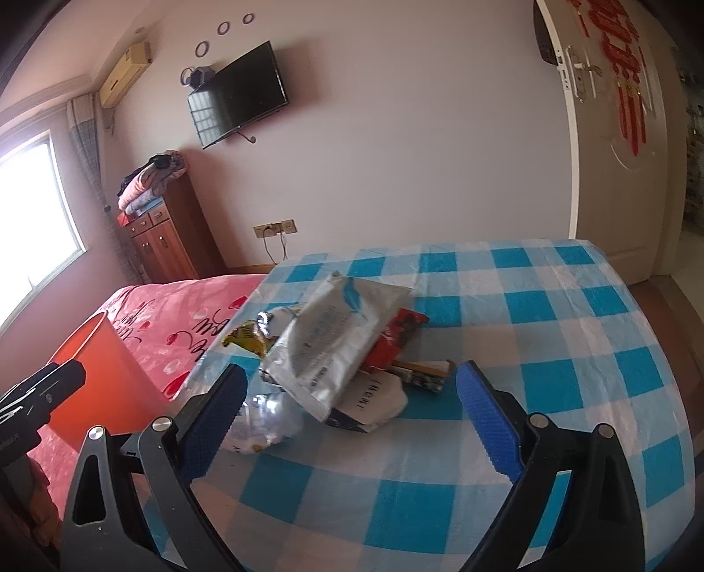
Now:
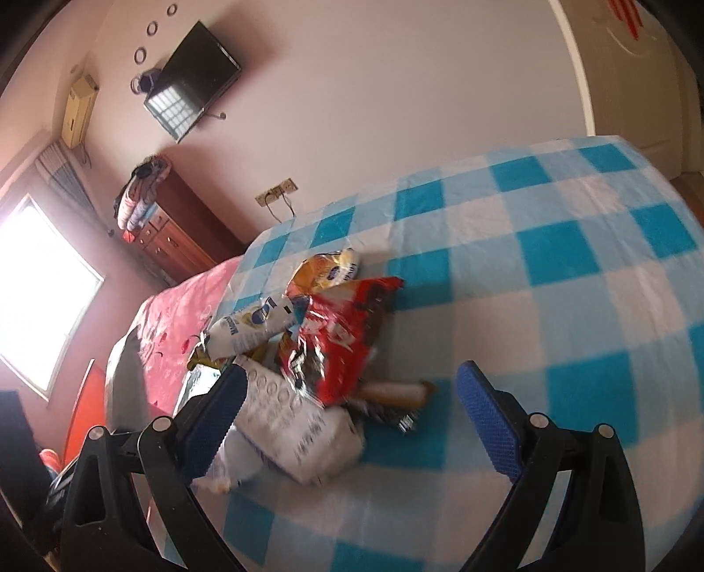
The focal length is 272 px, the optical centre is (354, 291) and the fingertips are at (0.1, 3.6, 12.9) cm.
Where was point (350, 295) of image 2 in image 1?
[390, 312]
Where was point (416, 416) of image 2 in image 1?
[443, 382]
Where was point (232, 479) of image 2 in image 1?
[278, 433]
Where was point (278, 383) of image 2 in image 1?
[328, 359]
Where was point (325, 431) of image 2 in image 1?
[382, 388]
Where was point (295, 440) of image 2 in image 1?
[355, 395]
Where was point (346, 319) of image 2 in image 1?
[388, 325]
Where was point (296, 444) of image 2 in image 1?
[357, 397]
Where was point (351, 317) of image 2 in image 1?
[391, 325]
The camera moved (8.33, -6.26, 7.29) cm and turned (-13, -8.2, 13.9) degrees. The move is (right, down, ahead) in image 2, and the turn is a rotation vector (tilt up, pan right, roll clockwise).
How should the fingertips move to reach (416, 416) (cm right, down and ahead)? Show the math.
Same point in image 1: (443, 382)
Lens distortion: small
With the camera's turn undone = (443, 382) rotated by (13, 8.2, -13.9) degrees = (496, 292)
Disparity in y = 292 - 416 = -124 px
Pixels from centre = 292 - 291 = 1 px
Depth = (focal length × move down - pixels from centre × move ahead) / disparity = (272 × (-6.26) - 1 × 7.29) / (-124) = (-1702.72 - 7.29) / (-124) = -1710.01 / (-124) = 13.8 cm
Right of the camera ≈ 3.5 cm
Down from the camera ≈ 7.0 cm
From the fingertips = (right, down, depth) - fingertips = (3.5, 7.0, 13.8) - (0.1, 3.6, 12.9) = (3.4, 3.4, 0.9) cm
Between the fingers? no
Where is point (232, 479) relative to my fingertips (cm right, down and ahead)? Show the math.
Same point in image 1: (278, 433)
Lens distortion: too large to triangulate
Depth by eye ≈ 15.2 cm
Right of the camera ≈ -9.2 cm
Down from the camera ≈ 14.1 cm
From the fingertips = (right, down, depth) - fingertips = (-9.2, 14.1, 15.2) - (0.1, 3.6, 12.9) = (-9.3, 10.5, 2.3) cm
Between the fingers? no
